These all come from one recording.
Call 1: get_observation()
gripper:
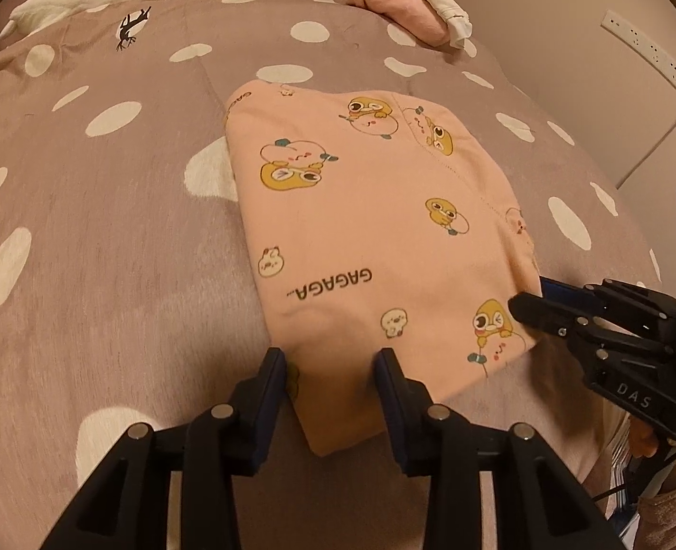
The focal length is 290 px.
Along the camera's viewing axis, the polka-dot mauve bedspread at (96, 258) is 12.4 centimeters out.
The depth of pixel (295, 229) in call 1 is 13.6 centimeters.
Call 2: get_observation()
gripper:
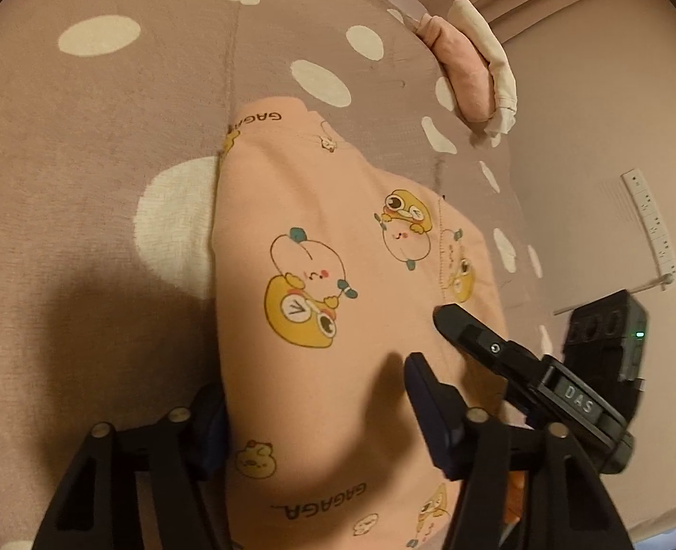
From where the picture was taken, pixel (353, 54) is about 29.6 centimeters away.
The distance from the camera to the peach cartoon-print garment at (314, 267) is 11.4 centimeters.
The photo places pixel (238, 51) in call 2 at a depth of 17.3 centimeters.
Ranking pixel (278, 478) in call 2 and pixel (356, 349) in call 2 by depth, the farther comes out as pixel (356, 349) in call 2.
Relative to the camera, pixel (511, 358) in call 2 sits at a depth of 13.0 centimeters.
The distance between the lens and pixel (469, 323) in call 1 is 13.6 centimeters.
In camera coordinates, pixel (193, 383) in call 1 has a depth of 10.6 centimeters.
